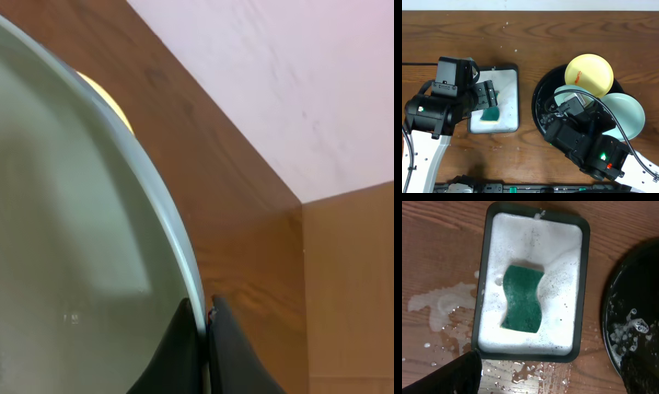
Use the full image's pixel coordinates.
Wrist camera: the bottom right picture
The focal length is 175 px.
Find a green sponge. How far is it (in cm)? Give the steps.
Pixel: (522, 298)
Edges: (520, 331), (524, 267)
Size in pixels = √((524 - 520)² + (331 - 267)²) = 64 px
Real size ≈ 11.2 cm
Distance = focal length × real size / size in pixels = 175 × 11.2 / 64 = 30.6 cm
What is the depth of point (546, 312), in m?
0.329
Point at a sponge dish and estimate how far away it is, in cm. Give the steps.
Pixel: (483, 281)
Edges: (478, 278), (584, 289)
Size in pixels = √((584 - 478)² + (289 - 278)²) = 107 px
Real size ≈ 19.7 cm
Distance = focal length × real size / size in pixels = 175 × 19.7 / 107 = 32.2 cm
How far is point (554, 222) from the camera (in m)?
0.340
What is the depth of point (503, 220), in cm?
32.3
